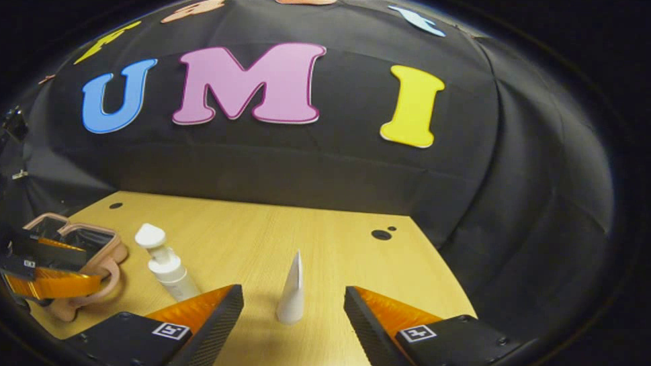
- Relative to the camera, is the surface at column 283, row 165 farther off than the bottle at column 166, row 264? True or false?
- true
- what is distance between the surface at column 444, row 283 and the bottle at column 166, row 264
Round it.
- 50 cm
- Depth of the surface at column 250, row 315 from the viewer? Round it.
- 20 cm
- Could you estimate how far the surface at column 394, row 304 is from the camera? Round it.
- 10 cm
